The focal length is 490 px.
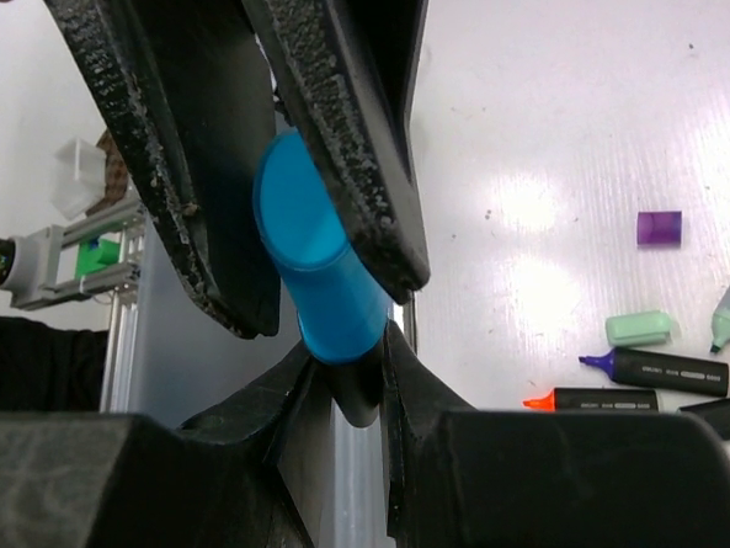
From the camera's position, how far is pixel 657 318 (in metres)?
0.36

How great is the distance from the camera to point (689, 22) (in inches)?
15.88

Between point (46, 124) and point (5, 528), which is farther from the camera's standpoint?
point (46, 124)

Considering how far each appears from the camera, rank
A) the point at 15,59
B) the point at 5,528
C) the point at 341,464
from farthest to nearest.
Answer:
the point at 15,59, the point at 341,464, the point at 5,528

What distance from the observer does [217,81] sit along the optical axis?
70 millimetres

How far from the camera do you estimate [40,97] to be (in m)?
2.08

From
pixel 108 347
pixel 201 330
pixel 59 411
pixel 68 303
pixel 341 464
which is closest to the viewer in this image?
pixel 341 464

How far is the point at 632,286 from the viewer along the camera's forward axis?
0.39 m

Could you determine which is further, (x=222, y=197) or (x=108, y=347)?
(x=108, y=347)

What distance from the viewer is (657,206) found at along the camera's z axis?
1.274 feet

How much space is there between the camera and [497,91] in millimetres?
498

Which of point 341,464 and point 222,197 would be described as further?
point 341,464

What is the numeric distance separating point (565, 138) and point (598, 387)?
226mm

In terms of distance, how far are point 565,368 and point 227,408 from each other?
379 millimetres

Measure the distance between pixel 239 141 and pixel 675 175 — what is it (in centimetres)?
41.9

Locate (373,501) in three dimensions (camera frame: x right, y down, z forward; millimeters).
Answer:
(9, 225, 477)

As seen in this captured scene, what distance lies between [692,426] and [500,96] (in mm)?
514

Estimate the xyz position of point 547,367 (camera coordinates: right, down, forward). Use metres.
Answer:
(0.156, 0.080, 0.412)

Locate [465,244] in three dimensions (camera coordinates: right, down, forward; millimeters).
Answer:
(101, -30, 483)

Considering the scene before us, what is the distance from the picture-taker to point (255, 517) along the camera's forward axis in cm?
6.0

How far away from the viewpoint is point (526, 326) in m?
0.43

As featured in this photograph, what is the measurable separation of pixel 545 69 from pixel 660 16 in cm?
10.2

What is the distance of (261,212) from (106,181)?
1.35 meters
